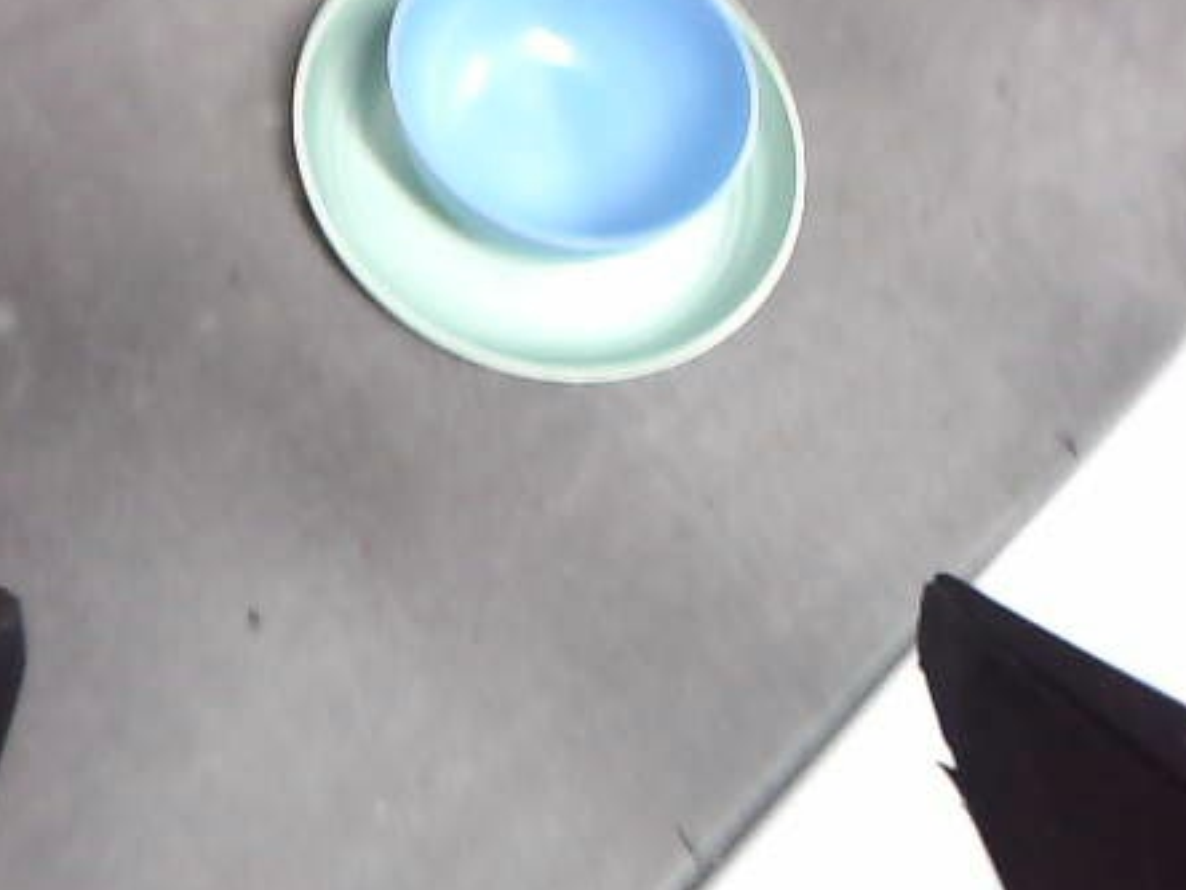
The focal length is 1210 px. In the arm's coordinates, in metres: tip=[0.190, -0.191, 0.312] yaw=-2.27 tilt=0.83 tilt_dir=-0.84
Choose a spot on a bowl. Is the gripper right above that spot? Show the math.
Bowl: at (567, 57)
Going straight down, the gripper lands at: (350, 826)
Error right in the image ≈ 0.075 m
Error up in the image ≈ 0.288 m
Image right, in the arm's axes = (cos(yaw), sin(yaw)) = (cos(-2.27), sin(-2.27)) = (-0.644, -0.765)
Image up, in the arm's axes = (-sin(yaw), cos(yaw)) = (0.765, -0.644)
Move = error right * image right + error up * image up = 0.075 * (-0.644, -0.765) + 0.288 * (0.765, -0.644) = (0.172, -0.243) m
Goal = tip + move = (0.190, -0.191) + (0.172, -0.243) = (0.362, -0.434) m
Length of the move = sqrt(0.172^2 + (-0.243)^2) = 0.298 m
Lined up (within 0.02 m)? 0.298 >= 0.02, so no
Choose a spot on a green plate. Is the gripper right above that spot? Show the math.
Green plate: at (524, 311)
Going straight down, the gripper lands at: (350, 826)
Error right in the image ≈ 0.057 m
Error up in the image ≈ 0.176 m
Image right, in the arm's axes = (cos(yaw), sin(yaw)) = (cos(-2.27), sin(-2.27)) = (-0.644, -0.765)
Image up, in the arm's axes = (-sin(yaw), cos(yaw)) = (0.765, -0.644)
Move = error right * image right + error up * image up = 0.057 * (-0.644, -0.765) + 0.176 * (0.765, -0.644) = (0.098, -0.157) m
Goal = tip + move = (0.190, -0.191) + (0.098, -0.157) = (0.288, -0.348) m
Length of the move = sqrt(0.098^2 + (-0.157)^2) = 0.185 m
Lined up (within 0.02 m)? 0.185 >= 0.02, so no
